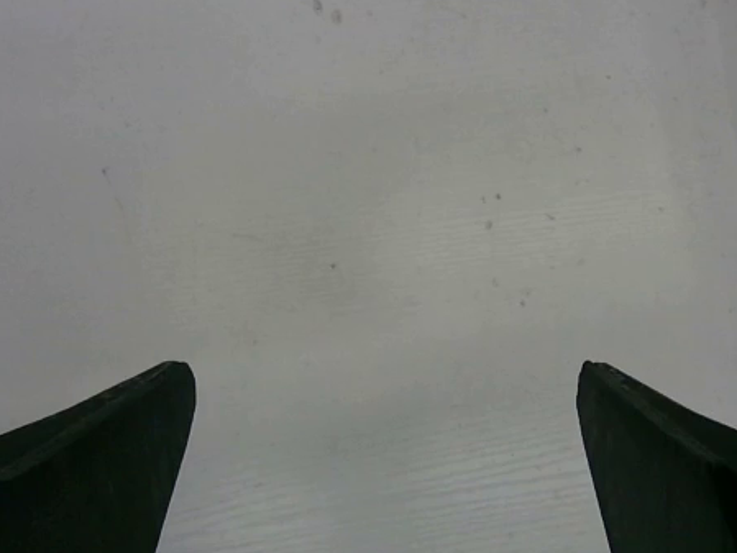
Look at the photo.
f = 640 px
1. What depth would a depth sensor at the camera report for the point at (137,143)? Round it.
Approximately 33 cm.
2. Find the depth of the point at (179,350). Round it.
Approximately 32 cm.
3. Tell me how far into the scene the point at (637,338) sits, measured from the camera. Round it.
Approximately 34 cm.
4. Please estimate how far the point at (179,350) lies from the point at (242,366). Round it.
Approximately 3 cm.
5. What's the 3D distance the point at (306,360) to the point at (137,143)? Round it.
Approximately 14 cm.
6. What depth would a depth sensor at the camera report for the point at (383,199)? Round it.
Approximately 33 cm.
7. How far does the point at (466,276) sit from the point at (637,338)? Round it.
Approximately 10 cm.
